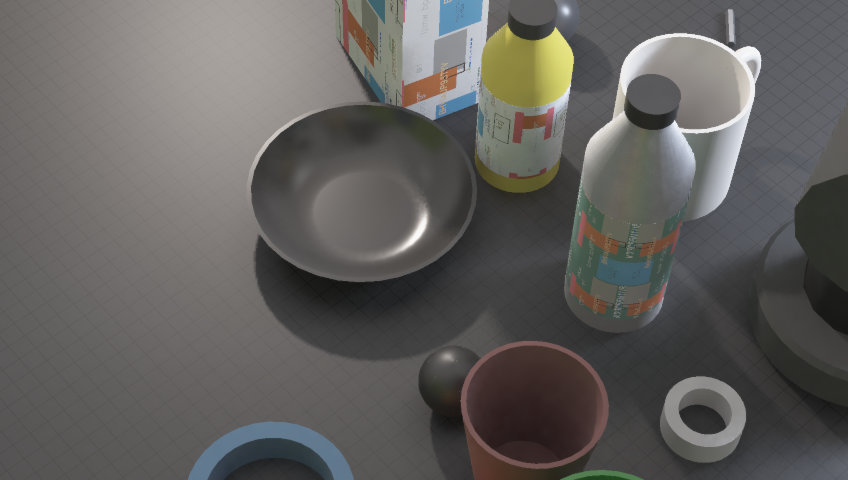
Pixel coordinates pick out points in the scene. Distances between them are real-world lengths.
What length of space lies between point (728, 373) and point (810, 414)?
5.5cm

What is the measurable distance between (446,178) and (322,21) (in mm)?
182

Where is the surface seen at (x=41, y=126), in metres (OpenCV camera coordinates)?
(-0.265, -0.079, 1.099)

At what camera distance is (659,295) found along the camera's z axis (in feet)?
3.25

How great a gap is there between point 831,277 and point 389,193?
0.30 meters

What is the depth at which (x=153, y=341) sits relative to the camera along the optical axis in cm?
99.5

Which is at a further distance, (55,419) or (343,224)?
(343,224)

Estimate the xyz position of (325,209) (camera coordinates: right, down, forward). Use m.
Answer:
(-0.066, -0.020, 1.055)

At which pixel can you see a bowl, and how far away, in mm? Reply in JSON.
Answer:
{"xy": [361, 191], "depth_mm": 1065}

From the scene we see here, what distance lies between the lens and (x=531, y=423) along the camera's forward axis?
0.94 meters

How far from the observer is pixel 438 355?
94.7cm

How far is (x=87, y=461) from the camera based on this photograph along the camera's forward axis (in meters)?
0.94

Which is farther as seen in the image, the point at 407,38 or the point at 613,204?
the point at 407,38

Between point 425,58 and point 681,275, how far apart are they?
22.1 cm

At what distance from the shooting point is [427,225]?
1047 mm

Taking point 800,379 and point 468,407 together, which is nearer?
point 468,407

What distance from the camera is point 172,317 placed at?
3.302ft

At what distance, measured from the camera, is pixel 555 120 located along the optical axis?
3.361ft
